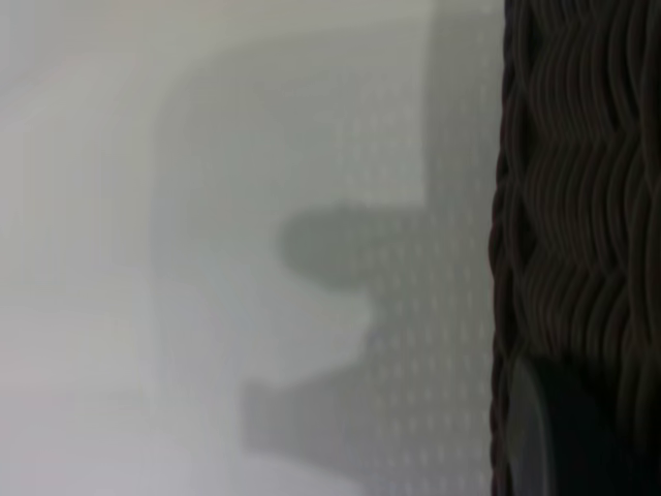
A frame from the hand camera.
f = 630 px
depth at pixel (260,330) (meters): 0.265
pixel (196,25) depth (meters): 0.277
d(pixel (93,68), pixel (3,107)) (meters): 0.045
